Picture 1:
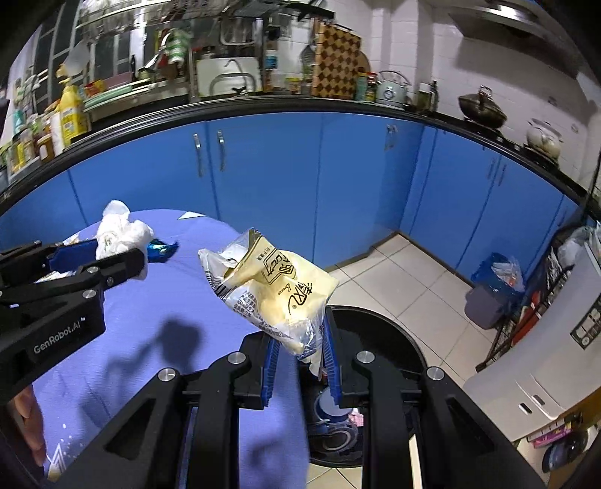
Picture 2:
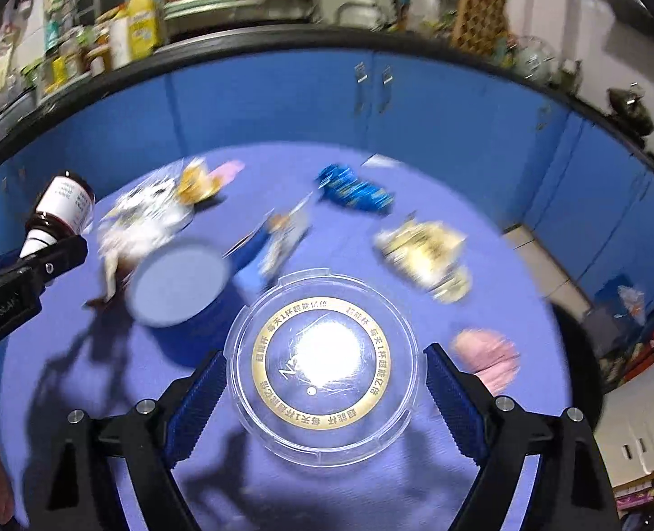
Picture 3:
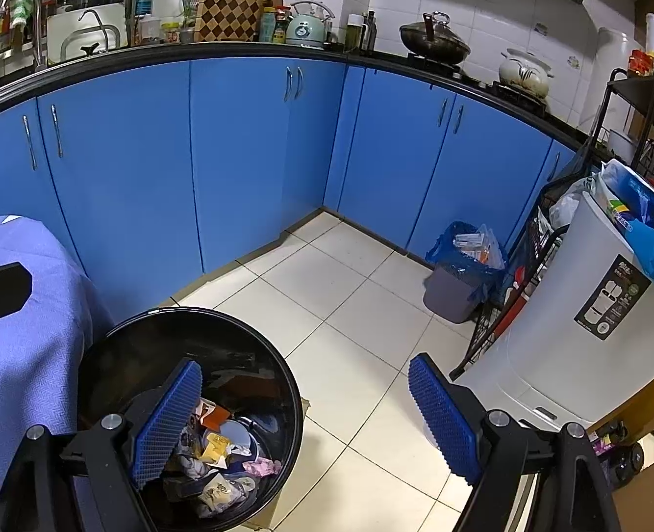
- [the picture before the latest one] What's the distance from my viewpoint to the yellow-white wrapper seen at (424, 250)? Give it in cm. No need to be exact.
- About 23 cm
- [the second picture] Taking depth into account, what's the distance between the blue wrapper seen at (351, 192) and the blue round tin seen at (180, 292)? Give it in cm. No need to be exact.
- About 19 cm
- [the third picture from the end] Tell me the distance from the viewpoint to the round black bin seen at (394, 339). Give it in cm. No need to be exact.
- About 30 cm
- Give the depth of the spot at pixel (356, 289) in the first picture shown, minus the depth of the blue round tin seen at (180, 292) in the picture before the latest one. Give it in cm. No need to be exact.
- 93 cm
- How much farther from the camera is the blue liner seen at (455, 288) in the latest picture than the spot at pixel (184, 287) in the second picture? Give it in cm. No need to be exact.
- 85 cm
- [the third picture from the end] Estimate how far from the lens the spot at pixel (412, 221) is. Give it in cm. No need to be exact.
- About 131 cm
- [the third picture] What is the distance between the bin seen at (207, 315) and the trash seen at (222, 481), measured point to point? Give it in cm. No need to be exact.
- About 24 cm
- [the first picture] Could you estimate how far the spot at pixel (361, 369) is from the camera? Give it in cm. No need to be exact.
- About 7 cm
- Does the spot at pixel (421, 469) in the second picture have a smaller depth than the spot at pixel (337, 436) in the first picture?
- Yes
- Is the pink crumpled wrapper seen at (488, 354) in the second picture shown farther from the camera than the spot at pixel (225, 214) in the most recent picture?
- No
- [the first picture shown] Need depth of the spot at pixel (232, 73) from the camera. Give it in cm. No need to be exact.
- About 76 cm
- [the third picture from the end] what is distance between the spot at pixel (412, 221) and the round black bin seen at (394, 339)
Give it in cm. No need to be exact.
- About 120 cm
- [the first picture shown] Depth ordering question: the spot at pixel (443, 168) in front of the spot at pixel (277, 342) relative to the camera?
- No
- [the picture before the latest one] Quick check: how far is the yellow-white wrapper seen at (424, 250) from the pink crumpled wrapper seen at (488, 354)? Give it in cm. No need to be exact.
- About 10 cm
